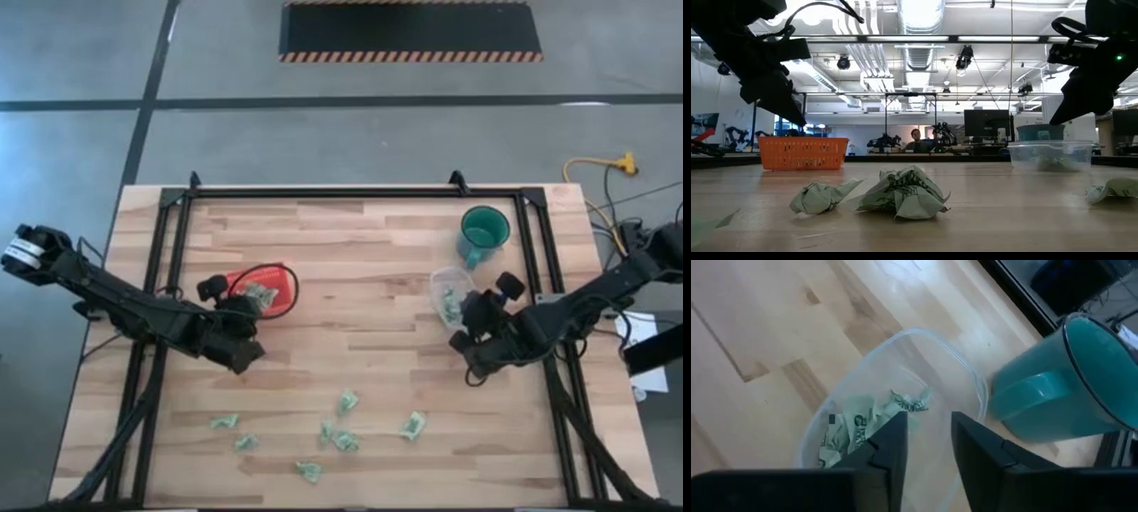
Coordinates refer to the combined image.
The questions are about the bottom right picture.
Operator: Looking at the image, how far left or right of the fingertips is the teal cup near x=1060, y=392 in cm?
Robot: right 10.2cm
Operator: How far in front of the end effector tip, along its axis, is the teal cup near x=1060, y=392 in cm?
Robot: 6.5cm
